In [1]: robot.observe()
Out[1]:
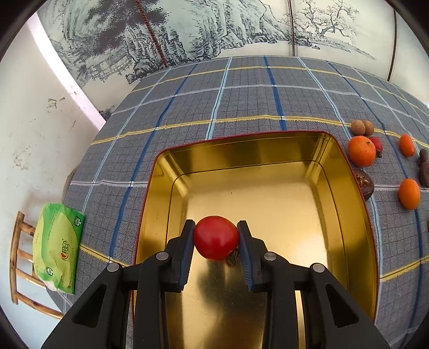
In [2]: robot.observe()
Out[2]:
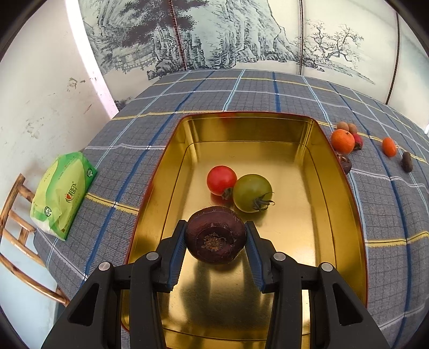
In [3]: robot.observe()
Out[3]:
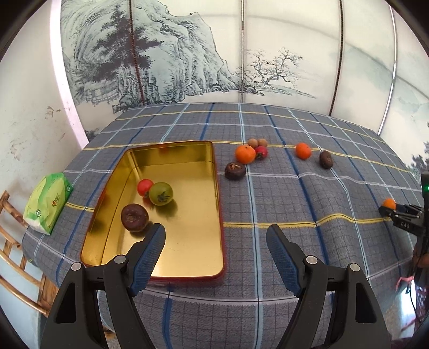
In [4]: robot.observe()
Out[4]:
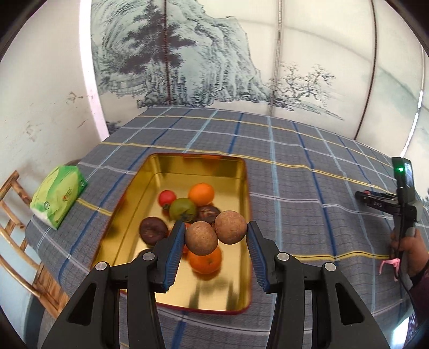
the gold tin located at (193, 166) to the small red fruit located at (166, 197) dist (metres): 0.088
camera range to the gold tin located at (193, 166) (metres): 0.304
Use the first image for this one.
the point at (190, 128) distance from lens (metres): 0.241
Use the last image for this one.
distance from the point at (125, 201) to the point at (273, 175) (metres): 0.280
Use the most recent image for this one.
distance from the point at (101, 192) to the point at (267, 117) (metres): 0.607
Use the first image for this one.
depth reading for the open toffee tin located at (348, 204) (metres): 0.108
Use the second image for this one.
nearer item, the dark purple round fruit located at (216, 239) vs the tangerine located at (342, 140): dark purple round fruit
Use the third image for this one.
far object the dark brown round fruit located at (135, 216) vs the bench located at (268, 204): bench
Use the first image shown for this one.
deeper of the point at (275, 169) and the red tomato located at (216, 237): point at (275, 169)
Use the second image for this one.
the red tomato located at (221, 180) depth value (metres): 0.161
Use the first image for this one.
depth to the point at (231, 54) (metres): 0.473
